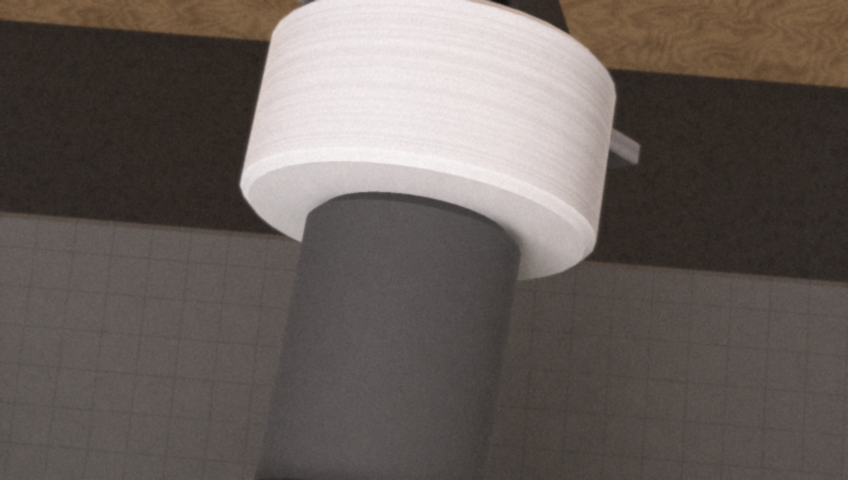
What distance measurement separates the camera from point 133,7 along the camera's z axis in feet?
4.106

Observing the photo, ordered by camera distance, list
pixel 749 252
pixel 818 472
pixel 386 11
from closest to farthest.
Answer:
pixel 386 11 → pixel 818 472 → pixel 749 252

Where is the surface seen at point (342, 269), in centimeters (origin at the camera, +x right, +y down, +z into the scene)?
(-1.7, 0.6, 31.1)

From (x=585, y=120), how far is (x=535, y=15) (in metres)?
0.041

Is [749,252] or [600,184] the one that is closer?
[600,184]

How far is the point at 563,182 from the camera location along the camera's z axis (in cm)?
31.2

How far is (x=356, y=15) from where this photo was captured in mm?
313

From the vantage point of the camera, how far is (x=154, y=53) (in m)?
1.312

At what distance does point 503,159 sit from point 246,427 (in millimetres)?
183

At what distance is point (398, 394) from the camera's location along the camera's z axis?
300mm

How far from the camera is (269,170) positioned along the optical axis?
31.7cm

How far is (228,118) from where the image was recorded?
130.1cm

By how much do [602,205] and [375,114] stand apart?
0.994 m

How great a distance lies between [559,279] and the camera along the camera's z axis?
0.462m

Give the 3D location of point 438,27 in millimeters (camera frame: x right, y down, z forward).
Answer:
(3, -44, 307)

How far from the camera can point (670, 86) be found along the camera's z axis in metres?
1.301

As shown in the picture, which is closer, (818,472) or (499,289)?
(499,289)

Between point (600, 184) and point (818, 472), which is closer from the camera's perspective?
point (600, 184)

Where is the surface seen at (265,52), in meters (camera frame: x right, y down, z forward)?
(-0.138, -0.164, 1.311)

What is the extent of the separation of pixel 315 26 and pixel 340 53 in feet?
0.038

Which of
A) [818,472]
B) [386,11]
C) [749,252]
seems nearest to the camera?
[386,11]

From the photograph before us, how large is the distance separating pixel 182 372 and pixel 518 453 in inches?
4.14

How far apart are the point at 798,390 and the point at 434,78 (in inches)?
8.02
